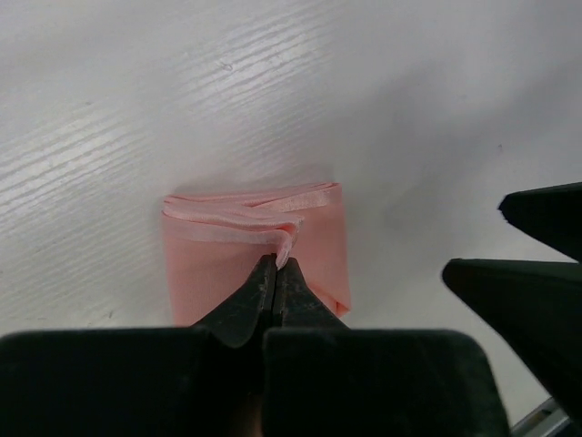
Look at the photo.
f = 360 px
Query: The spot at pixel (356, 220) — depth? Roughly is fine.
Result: 21 centimetres.
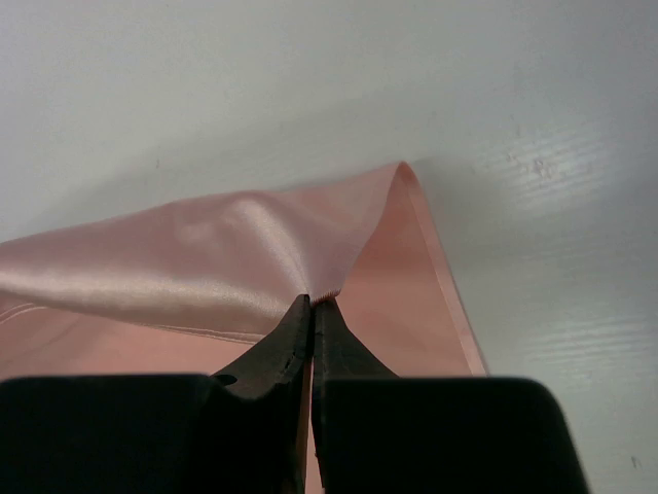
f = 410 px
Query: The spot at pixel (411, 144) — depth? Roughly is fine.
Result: 24 centimetres.
